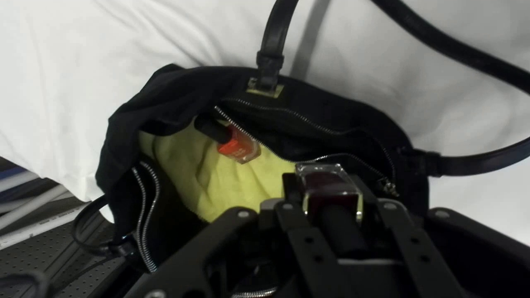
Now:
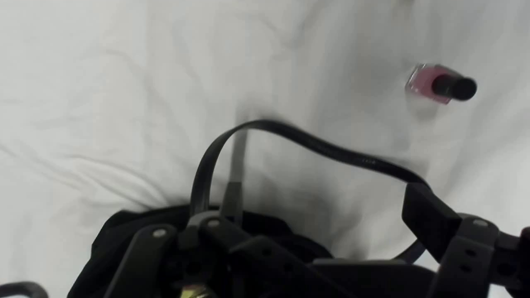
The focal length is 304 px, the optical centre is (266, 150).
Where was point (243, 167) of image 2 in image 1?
[317, 36]
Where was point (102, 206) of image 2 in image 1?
[154, 55]
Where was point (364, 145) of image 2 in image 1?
[476, 32]
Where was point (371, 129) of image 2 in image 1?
[494, 11]
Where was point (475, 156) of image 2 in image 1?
out of view
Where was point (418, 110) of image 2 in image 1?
out of view
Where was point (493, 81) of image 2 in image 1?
out of view
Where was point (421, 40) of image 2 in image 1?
out of view
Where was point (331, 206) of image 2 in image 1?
[407, 104]
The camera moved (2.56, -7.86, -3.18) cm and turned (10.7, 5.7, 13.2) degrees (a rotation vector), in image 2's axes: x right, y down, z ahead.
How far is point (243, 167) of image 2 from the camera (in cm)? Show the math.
Match in image 1: (317, 36)
Lens distortion: small
Corrected for the turn = (317, 36) rotated by (-10.7, -5.7, -13.2) degrees = (265, 93)
Shift in y = 93 - 167 = -74 px
Pixels from centre = 93 - 150 = -57 px
Depth = (focal length × move down - pixels from centre × move ahead) / shift = (304 × (-7.86) - (-57) × (-3.18)) / (-74) = (-2389.44 - 181.26) / (-74) = -2570.7 / (-74) = 34.7 cm
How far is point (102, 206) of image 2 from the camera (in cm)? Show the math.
Match in image 1: (154, 55)
Lens distortion: small
Corrected for the turn = (154, 55) rotated by (-10.7, -5.7, -13.2) degrees = (110, 143)
Shift in y = 143 - 206 = -63 px
Pixels from centre = 143 - 150 = -7 px
Depth = (focal length × move down - pixels from centre × move ahead) / shift = (304 × (-7.86) - (-7) × (-3.18)) / (-63) = (-2389.44 - 22.26) / (-63) = -2411.7 / (-63) = 38.3 cm
